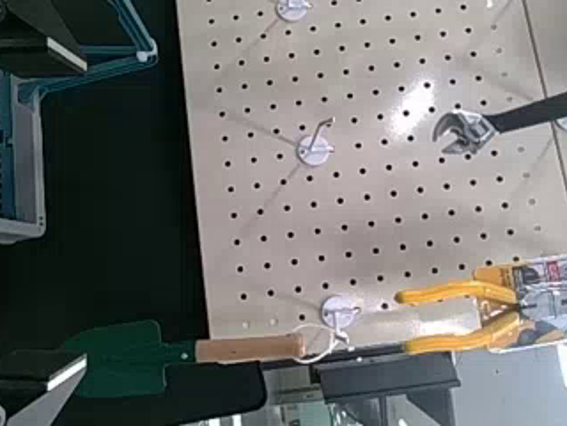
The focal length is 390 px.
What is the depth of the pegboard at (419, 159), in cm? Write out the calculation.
True size: about 39.4 cm
Edge pixels: (196, 181), (556, 146)
Size in pixels = sqrt((556 - 196)^2 + (181 - 146)^2) = 362 px
Distance = focal length * true size / size in pixels = 390 * 39.4 / 362 = 42.4 cm
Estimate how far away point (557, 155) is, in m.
0.41
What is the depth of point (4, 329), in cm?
42.2
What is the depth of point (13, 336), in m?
0.42
